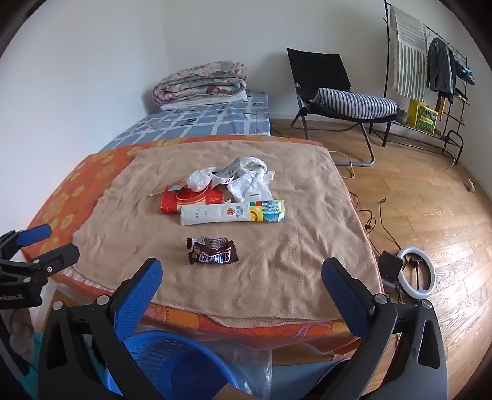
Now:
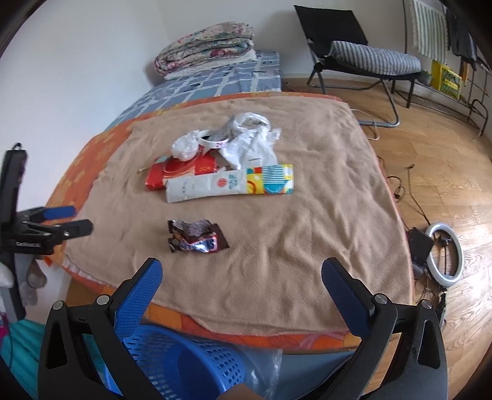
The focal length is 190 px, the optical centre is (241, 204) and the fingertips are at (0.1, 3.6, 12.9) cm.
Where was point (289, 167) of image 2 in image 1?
[282, 202]
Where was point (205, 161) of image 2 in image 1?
[214, 193]
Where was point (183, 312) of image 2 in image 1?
[201, 312]
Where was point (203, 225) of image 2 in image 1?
[221, 241]
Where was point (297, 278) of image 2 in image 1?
[291, 282]
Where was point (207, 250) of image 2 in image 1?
[222, 262]
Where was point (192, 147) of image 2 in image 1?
[205, 181]
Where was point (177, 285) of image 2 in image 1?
[195, 291]
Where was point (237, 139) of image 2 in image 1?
[241, 178]
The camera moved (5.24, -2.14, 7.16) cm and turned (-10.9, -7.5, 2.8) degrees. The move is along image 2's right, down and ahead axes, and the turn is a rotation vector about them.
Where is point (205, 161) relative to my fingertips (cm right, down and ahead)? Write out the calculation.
Same point in image 1: (214, 193)
Lens distortion: small
Corrected for the turn = (214, 193) rotated by (10.9, 7.5, -2.8) degrees = (237, 157)
Shift in x = 237 - 205 = 32 px
Pixels from centre = 237 - 241 = -4 px
Depth = (focal length * move right - pixels from centre * move ahead) / shift = (190 * 5.24 - (-4) * 7.16) / 32 = (995.6 - (-28.64)) / 32 = 1024.24 / 32 = 32.0 cm
Right of the camera: about -6.3 cm
Down from the camera: about -7.4 cm
Offset = (right, down, depth) - fingertips = (-6.3, -7.4, 32.0) - (0.1, 3.6, 12.9) = (-6.4, -11.0, 19.1) cm
Between the fingers? no
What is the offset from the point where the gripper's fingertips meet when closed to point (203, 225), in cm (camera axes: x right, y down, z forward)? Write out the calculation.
Same point in image 1: (221, 241)
Lens distortion: small
Corrected for the turn = (221, 241) rotated by (10.9, 7.5, -2.8) degrees = (247, 205)
Shift in x = 247 - 203 = 44 px
Pixels from centre = 247 - 241 = 6 px
Depth = (focal length * move right - pixels from centre * move ahead) / shift = (190 * 5.24 - 6 * 7.16) / 44 = (995.6 - 42.96) / 44 = 952.64 / 44 = 21.7 cm
Right of the camera: about -4.5 cm
Down from the camera: about 2.4 cm
Offset = (right, down, depth) - fingertips = (-4.5, 2.4, 21.7) - (0.1, 3.6, 12.9) = (-4.6, -1.2, 8.8) cm
Between the fingers? no
